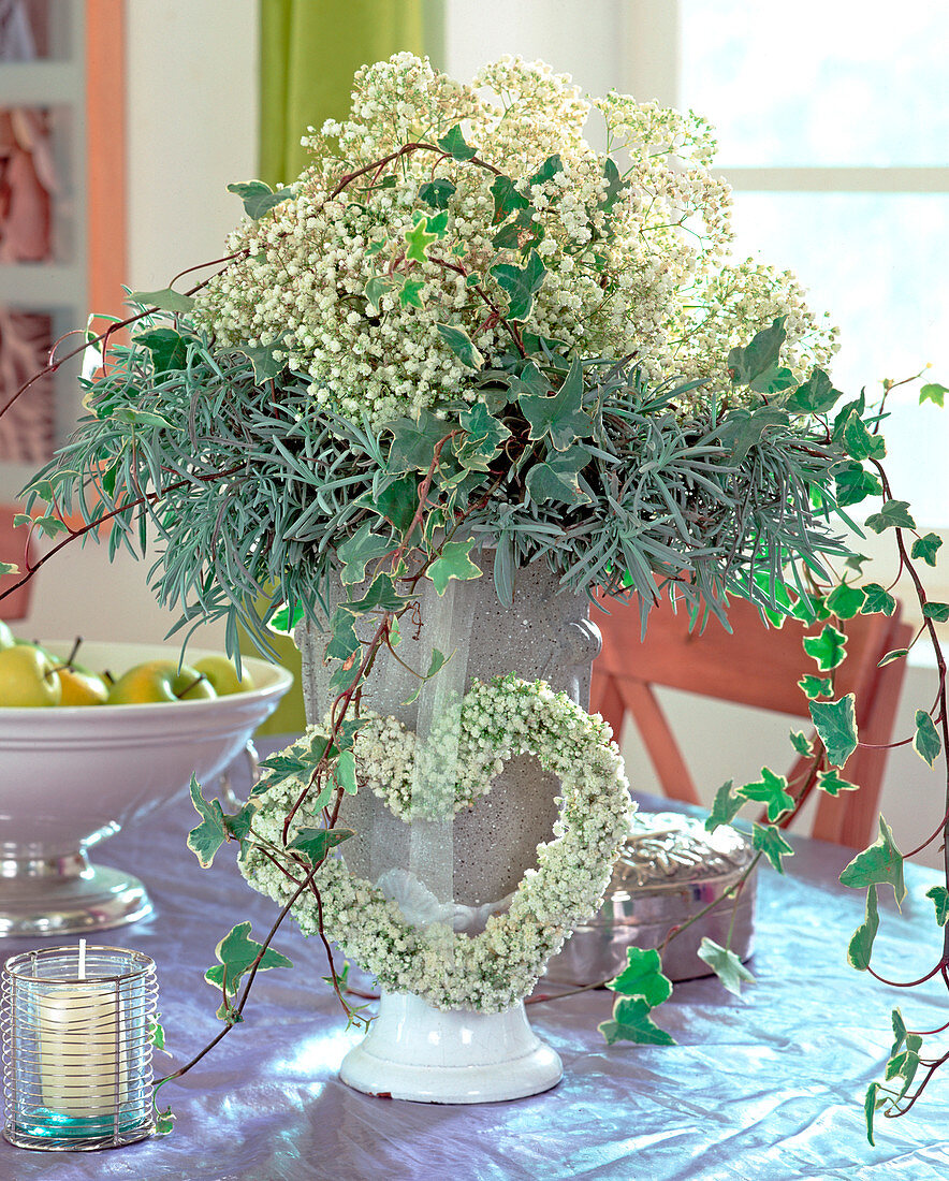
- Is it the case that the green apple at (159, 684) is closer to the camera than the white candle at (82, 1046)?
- No
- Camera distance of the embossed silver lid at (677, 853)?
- 121.3 cm
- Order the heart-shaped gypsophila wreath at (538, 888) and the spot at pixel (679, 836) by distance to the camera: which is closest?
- The heart-shaped gypsophila wreath at (538, 888)
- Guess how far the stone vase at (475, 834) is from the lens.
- 100.9 cm
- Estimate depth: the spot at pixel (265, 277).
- 94.6 cm
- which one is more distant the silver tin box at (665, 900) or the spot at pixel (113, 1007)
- The silver tin box at (665, 900)
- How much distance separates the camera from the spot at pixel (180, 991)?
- 117.3 cm
